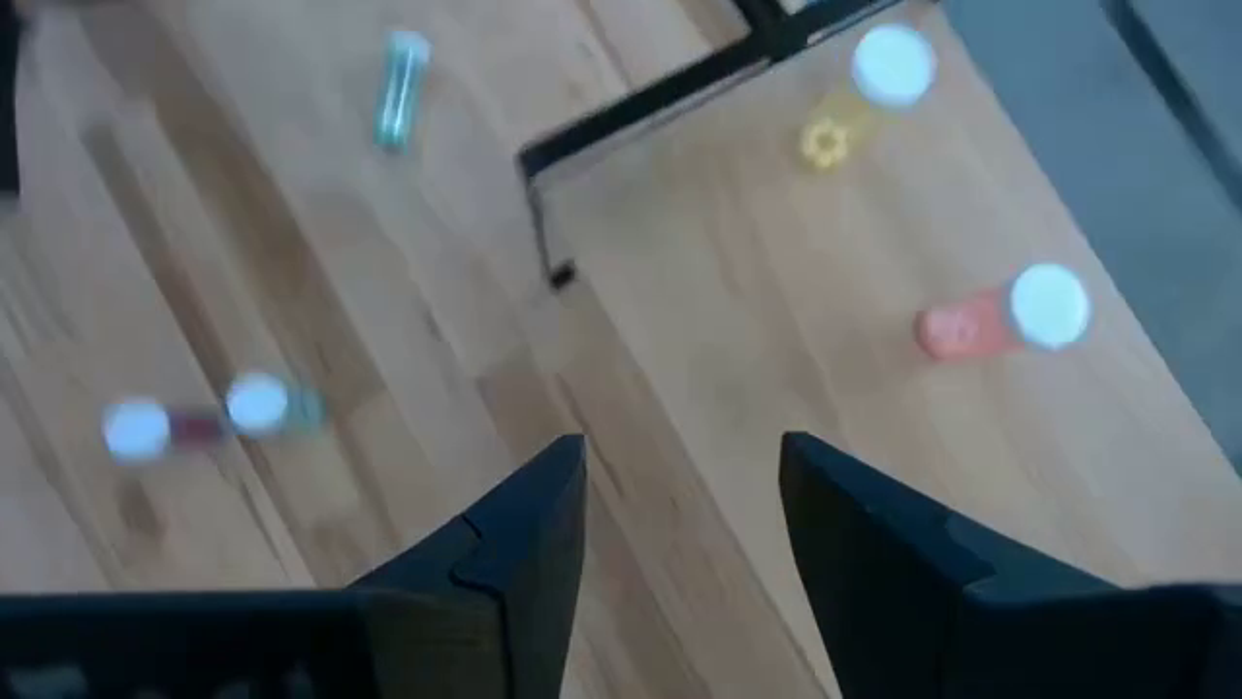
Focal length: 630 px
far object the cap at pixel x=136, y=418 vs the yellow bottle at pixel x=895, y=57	cap
